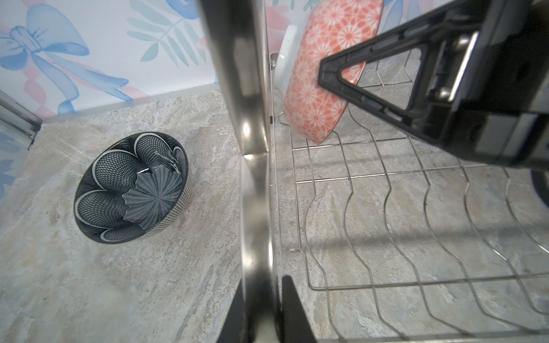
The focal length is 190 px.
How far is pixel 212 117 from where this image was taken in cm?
30.3

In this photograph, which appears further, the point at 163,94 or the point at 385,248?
the point at 163,94

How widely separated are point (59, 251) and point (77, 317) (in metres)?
0.082

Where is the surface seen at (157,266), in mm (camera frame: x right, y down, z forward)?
(-124, 93, 211)

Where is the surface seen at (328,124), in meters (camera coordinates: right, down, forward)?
(0.044, -0.037, 0.146)

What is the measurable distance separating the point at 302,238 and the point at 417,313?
117 mm

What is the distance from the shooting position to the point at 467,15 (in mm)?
87

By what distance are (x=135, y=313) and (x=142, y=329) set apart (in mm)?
16

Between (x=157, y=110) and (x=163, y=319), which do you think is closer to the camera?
(x=163, y=319)

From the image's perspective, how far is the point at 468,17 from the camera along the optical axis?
0.086 metres

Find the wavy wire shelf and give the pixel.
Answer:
[386,237]

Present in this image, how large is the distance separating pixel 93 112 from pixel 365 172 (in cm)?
47.0

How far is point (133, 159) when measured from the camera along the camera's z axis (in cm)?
23.0

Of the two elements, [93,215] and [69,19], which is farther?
[69,19]

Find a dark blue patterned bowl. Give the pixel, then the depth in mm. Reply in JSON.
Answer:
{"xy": [131, 190], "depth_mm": 232}

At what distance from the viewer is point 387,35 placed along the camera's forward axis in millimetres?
105

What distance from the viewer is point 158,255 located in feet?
0.709

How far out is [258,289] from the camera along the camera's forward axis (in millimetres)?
69

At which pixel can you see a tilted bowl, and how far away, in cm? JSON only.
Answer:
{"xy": [307, 89], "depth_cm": 13.8}

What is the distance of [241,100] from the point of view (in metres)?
0.054
